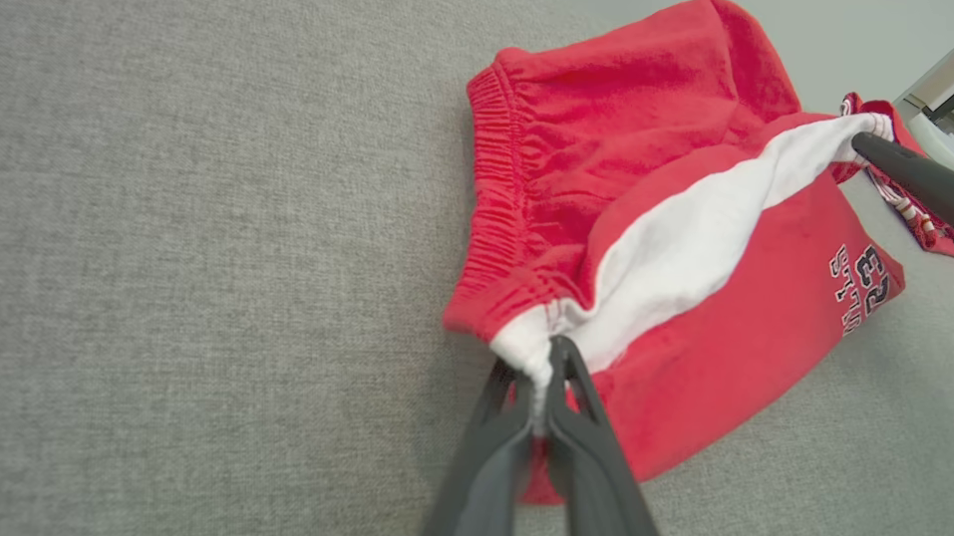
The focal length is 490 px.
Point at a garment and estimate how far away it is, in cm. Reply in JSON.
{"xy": [650, 143], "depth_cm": 19.6}
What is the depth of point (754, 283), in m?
0.22
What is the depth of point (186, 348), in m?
0.12
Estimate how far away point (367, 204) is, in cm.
16.8
